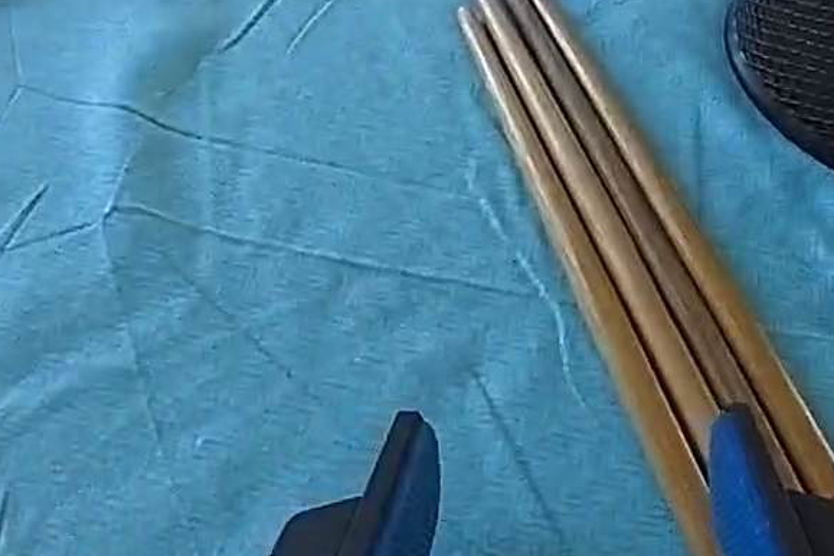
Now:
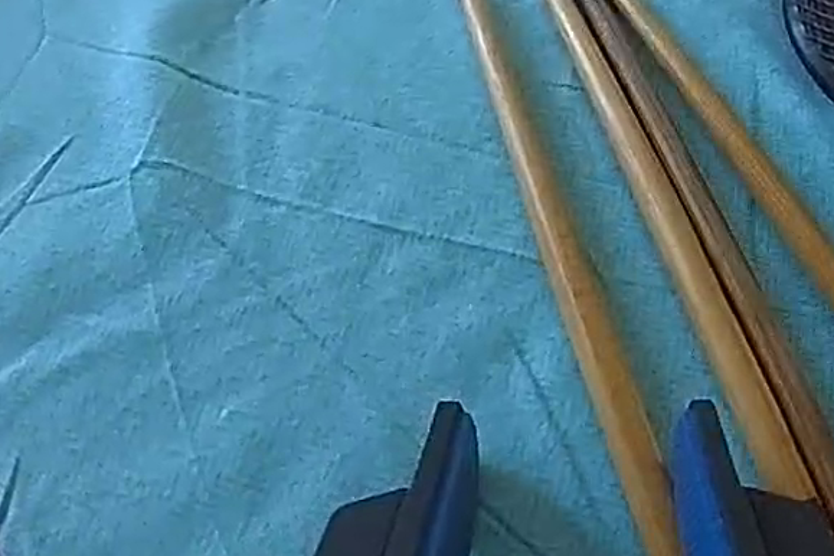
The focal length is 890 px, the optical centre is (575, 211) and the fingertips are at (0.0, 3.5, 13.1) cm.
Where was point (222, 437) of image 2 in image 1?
[198, 464]
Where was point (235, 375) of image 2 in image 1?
[208, 406]
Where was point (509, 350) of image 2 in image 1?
[464, 374]
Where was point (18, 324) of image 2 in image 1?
[2, 365]
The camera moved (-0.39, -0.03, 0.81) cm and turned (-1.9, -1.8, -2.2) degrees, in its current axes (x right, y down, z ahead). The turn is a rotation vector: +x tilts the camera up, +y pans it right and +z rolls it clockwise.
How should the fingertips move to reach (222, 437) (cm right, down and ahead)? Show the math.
In image 1: (198, 464)
Lens distortion: too large to triangulate
Depth by eye ≈ 12.0 cm
Right of the camera ≈ -5.2 cm
Down from the camera ≈ 3.3 cm
Offset = (right, down, depth) − fingertips = (-5.2, 3.3, 12.0) − (0.0, 3.5, 13.1) = (-5.2, -0.2, -1.1) cm
Between the fingers? no
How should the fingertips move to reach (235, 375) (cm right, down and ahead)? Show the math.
In image 1: (208, 406)
Lens distortion: too large to triangulate
Depth by eye ≈ 12.5 cm
Right of the camera ≈ -5.1 cm
Down from the camera ≈ 2.5 cm
Offset = (right, down, depth) − fingertips = (-5.1, 2.5, 12.5) − (0.0, 3.5, 13.1) = (-5.1, -1.0, -0.6) cm
Between the fingers? no
